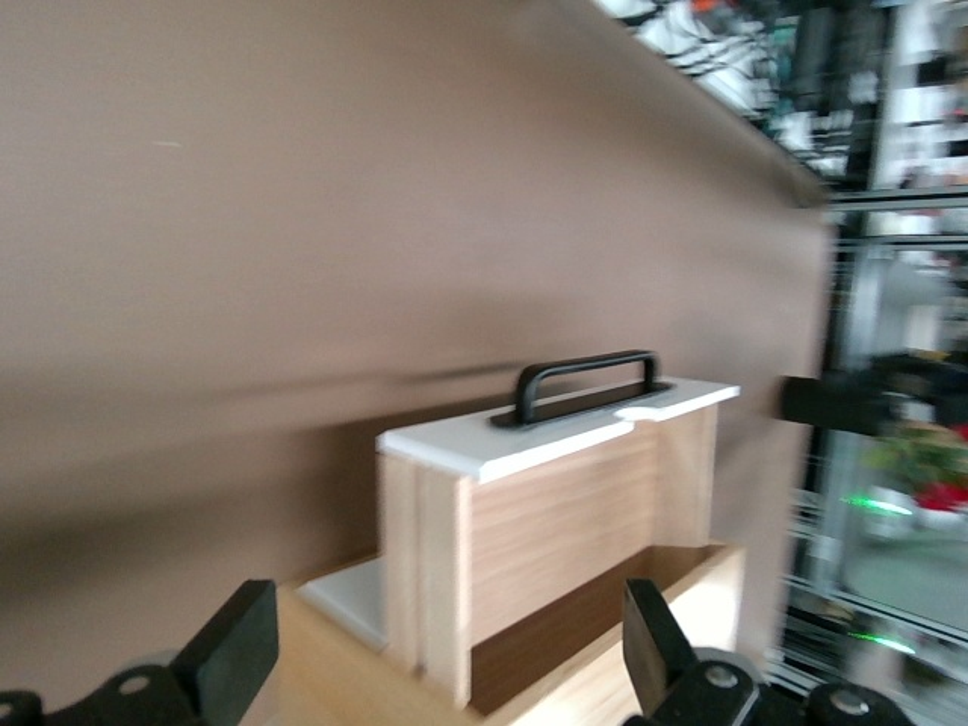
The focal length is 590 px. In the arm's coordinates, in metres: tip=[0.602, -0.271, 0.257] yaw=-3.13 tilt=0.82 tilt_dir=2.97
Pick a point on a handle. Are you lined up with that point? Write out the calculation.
Handle: at (525, 392)
Spot straight below the gripper: (144, 414)
Error right in the picture ~ 0.185 m
Error up in the picture ~ -0.002 m
Picture right, in the arm's axes = (cos(yaw), sin(yaw)) = (cos(-3.13), sin(-3.13)) = (-1.000, -0.012)
Picture up, in the arm's axes = (-sin(yaw), cos(yaw)) = (0.012, -1.000)
Move = error right * picture right + error up * picture up = 0.185 * (-1.000, -0.012) + (-0.002) * (0.012, -1.000) = (-0.185, 0.000) m
Target = tip + move = (0.602, -0.271) + (-0.185, 0.000) = (0.417, -0.271) m
Distance to move = sqrt((-0.185)**2 + 0.000**2) = 0.185 m
Lined up (within 0.02 m)? 0.185 >= 0.02, so no
